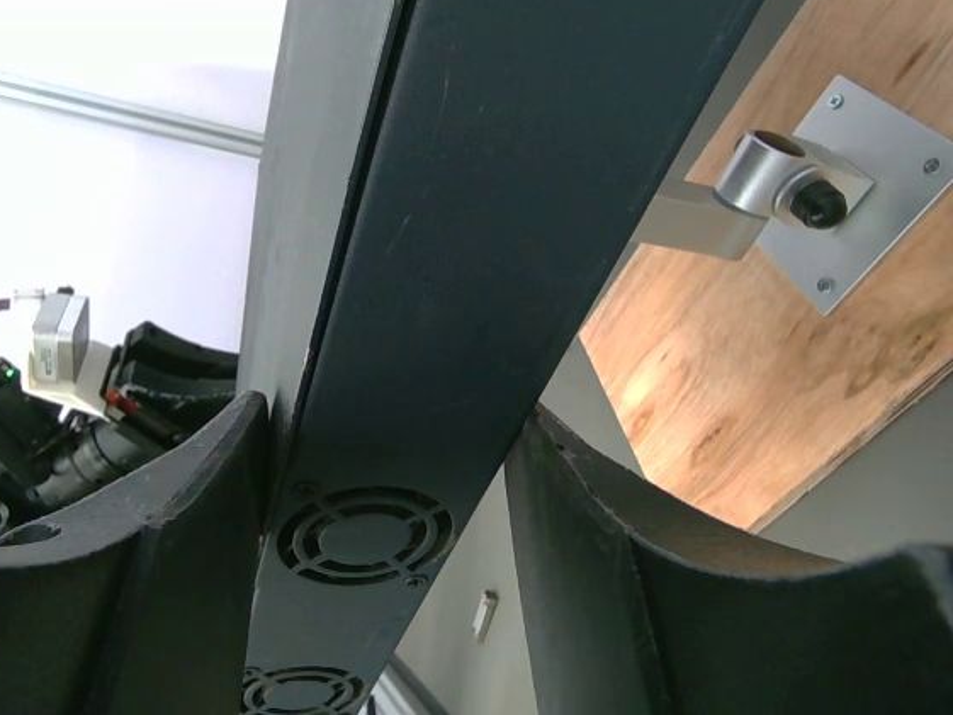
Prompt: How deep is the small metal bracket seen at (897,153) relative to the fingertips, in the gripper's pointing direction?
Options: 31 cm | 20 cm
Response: 20 cm

